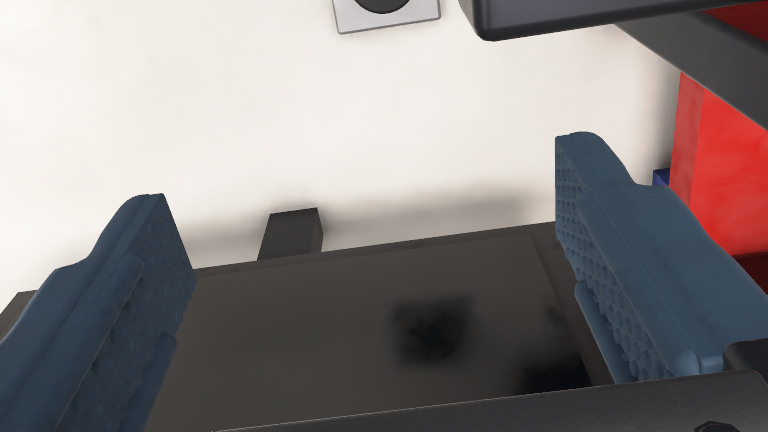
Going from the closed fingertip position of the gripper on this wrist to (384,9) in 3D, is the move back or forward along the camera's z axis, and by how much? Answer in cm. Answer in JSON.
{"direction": "forward", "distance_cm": 44.7}

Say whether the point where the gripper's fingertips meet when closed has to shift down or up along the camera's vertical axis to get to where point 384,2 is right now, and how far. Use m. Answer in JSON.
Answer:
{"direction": "up", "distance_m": 0.209}

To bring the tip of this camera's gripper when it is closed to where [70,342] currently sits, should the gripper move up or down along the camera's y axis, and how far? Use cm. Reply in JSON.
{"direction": "down", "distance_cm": 2.2}

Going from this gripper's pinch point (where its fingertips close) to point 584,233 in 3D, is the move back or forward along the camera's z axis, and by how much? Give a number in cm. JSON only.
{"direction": "back", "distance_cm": 2.8}

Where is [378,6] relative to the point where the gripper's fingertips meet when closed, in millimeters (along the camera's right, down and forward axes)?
(-1, -206, 445)

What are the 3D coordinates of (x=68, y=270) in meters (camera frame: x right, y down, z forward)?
(-0.063, 0.011, 0.122)

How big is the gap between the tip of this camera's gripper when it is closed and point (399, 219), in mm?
613

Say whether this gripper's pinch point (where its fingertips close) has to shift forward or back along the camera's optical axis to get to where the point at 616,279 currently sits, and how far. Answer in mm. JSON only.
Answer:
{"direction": "back", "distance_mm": 52}

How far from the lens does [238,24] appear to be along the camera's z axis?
64.0 cm

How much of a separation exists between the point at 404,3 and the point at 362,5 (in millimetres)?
41

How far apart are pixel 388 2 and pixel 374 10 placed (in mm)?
16

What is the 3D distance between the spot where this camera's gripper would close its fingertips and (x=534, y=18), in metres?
0.082

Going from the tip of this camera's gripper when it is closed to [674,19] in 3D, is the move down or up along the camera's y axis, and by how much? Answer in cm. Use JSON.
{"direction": "up", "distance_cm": 14.7}

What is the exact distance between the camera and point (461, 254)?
0.588 metres

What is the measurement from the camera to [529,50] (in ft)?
2.164

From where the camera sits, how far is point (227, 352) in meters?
0.516

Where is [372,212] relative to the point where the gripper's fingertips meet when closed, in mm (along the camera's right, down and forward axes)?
(-10, -4, 606)

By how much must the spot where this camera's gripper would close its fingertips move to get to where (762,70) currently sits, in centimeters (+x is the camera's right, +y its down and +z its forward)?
(22.6, -8.4, 20.2)

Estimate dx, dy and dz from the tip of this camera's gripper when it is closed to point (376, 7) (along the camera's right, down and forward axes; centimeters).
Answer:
(-0.3, -20.5, 44.6)
